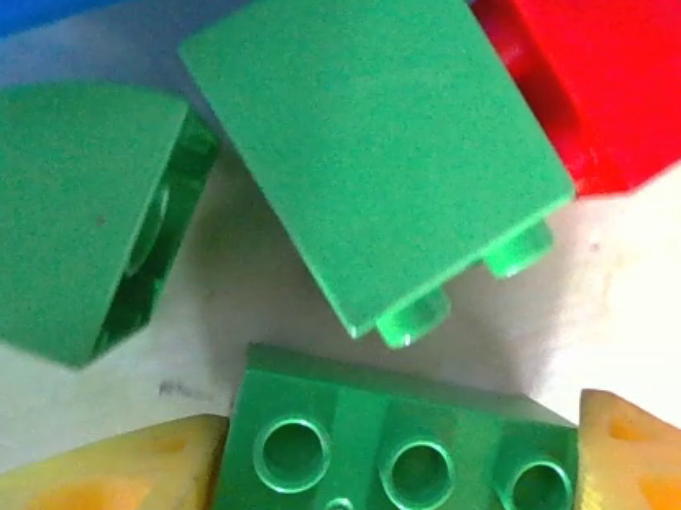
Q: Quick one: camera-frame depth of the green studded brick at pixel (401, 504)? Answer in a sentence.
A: The distance between the lens and the green studded brick at pixel (401, 504) is 79 mm.
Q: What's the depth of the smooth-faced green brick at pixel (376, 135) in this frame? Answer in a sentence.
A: Relative to the camera, the smooth-faced green brick at pixel (376, 135) sits at a depth of 72 mm.
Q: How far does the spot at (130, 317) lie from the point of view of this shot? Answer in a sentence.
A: The spot at (130, 317) appears at a camera distance of 82 mm.
